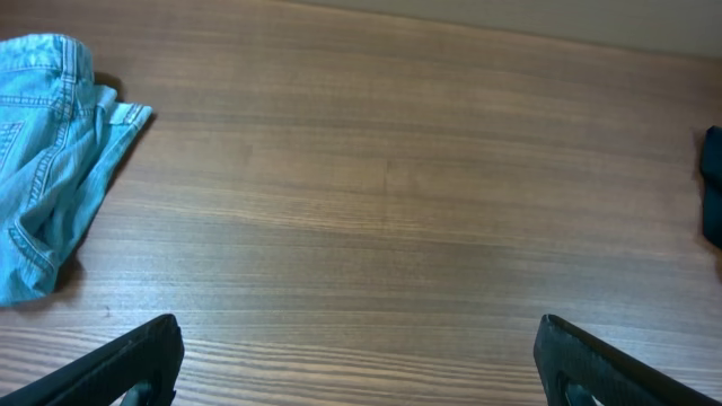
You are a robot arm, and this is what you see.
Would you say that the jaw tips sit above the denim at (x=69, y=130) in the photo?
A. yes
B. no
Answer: B. no
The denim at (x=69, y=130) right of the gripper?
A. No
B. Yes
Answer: A. No
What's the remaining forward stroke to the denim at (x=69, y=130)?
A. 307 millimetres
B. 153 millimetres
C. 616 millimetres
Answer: A. 307 millimetres
